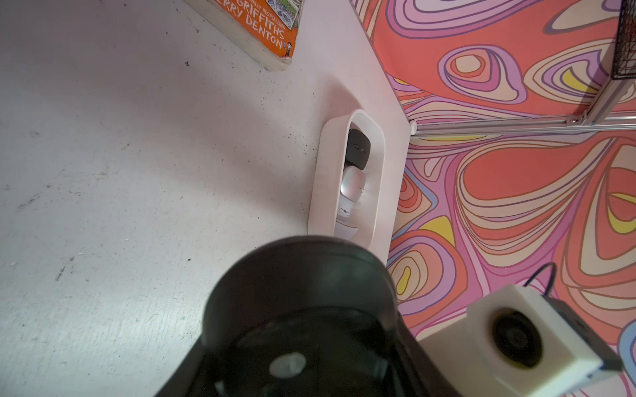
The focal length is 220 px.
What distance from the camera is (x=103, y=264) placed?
7.45 inches

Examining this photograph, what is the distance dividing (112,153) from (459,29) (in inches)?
24.41

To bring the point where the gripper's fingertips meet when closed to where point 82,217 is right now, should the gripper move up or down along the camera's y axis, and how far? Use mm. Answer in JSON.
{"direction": "up", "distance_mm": 34}

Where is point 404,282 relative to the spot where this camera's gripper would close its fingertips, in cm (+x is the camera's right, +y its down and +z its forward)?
(29.7, 23.6, 67.9)

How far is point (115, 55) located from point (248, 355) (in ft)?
0.795

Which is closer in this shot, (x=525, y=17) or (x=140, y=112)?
(x=140, y=112)

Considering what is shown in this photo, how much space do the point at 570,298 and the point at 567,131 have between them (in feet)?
1.399

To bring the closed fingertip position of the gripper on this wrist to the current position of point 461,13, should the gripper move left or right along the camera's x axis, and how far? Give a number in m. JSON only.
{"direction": "right", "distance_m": 0.281}

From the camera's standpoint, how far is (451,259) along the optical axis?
28.21 inches

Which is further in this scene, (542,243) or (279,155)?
(542,243)

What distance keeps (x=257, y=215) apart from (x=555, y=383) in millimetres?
287

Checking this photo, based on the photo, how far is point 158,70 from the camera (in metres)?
0.206

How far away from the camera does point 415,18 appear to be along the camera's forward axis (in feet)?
1.530

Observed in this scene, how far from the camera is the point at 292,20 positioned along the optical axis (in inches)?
11.08

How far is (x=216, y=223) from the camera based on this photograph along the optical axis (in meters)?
0.264

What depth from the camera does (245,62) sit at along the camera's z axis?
10.73 inches

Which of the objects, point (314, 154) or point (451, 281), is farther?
point (451, 281)

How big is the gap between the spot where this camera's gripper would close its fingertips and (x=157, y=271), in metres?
0.205

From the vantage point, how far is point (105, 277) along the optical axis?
0.628 ft

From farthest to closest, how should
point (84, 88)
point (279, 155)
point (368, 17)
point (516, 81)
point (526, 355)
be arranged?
point (516, 81), point (368, 17), point (279, 155), point (84, 88), point (526, 355)

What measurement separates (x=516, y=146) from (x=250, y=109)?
32.06 inches

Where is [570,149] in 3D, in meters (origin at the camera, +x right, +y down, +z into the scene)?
(0.709, -0.119, 0.624)

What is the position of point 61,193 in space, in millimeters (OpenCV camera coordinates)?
(-194, -1, 167)

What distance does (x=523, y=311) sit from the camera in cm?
11.1

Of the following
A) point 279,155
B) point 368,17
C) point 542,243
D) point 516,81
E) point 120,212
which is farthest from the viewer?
point 542,243

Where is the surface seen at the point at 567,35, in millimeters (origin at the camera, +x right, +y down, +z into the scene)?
(484, -290, 431)

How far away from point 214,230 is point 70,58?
177 millimetres
